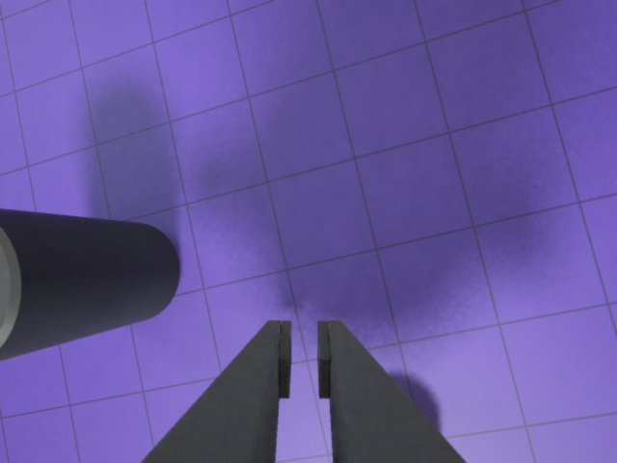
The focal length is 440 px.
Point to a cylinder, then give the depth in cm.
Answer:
(78, 278), 9.0 cm

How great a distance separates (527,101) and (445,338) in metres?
0.066

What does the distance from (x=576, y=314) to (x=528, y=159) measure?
0.135ft

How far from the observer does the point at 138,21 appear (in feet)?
0.455

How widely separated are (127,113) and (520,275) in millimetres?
124

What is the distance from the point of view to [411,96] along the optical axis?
0.396 ft

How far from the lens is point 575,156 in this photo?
0.112 m

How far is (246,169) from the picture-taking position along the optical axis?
12.9 cm

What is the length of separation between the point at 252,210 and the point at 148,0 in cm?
7.5

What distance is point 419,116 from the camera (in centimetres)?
12.0

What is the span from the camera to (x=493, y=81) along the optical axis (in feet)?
0.382

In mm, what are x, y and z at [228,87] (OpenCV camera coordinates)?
(-24, -43, 132)

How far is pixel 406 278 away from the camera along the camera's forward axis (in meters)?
0.119

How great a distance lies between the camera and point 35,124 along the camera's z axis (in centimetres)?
14.5

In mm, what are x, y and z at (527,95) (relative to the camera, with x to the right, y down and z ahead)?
(57, -35, 115)
